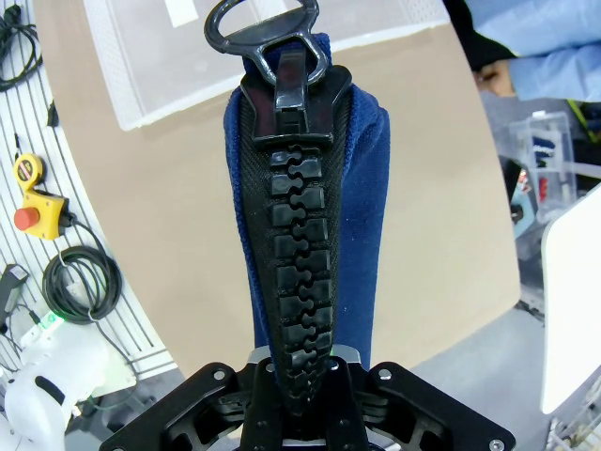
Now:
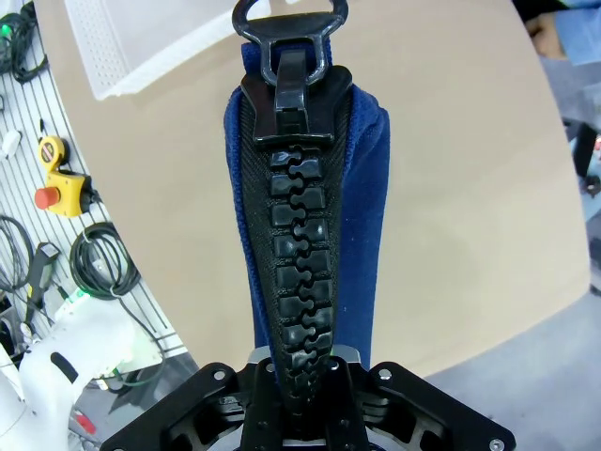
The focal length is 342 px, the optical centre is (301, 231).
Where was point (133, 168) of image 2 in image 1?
[138, 197]
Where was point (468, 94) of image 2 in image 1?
[430, 149]
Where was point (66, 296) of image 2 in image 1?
[38, 320]
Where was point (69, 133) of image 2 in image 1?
[47, 152]
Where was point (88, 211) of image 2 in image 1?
[64, 235]
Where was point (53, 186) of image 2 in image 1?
[32, 206]
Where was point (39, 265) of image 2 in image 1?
[6, 288]
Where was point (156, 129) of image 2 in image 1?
[164, 161]
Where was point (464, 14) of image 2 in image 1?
[433, 84]
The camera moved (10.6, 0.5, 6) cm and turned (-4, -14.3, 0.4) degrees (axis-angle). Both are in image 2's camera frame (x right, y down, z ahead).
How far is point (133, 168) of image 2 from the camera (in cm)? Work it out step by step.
In image 1: (138, 197)
Lens distortion: too large to triangulate
Depth by eye ≈ 39.5 cm
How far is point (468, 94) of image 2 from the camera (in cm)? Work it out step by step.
In image 1: (430, 149)
Lens distortion: too large to triangulate
Depth by eye ≈ 33.5 cm
